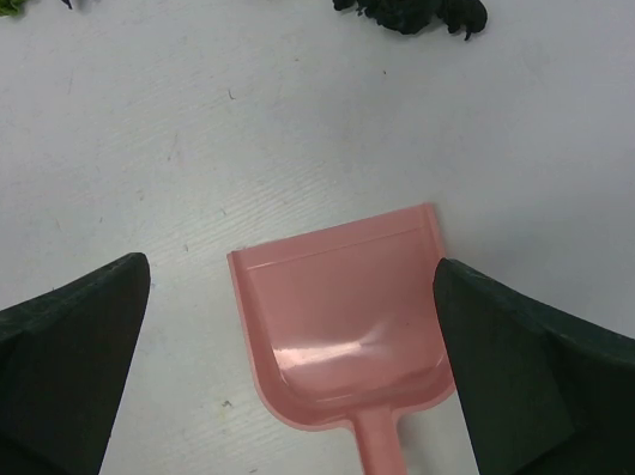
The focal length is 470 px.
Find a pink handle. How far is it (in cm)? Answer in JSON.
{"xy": [381, 455], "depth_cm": 28.8}
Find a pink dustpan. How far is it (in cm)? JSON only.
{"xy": [336, 302], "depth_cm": 33.0}
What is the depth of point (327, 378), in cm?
32.8
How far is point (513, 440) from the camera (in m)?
0.096
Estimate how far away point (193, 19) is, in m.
0.354
